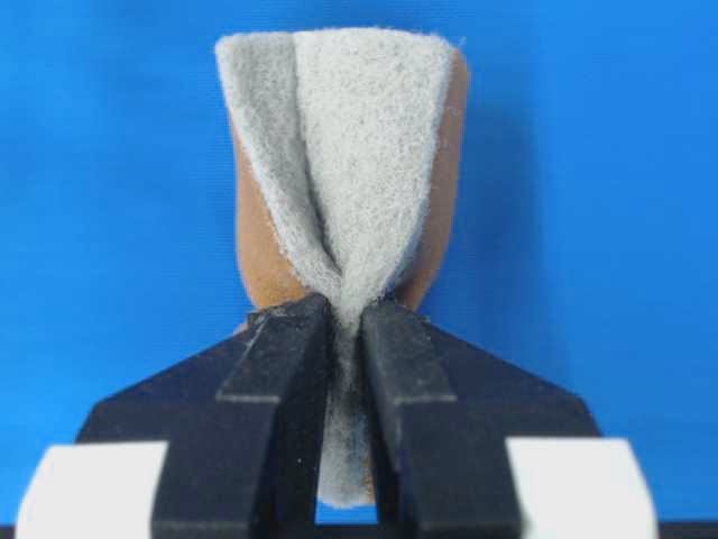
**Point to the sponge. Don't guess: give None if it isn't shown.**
(342, 168)

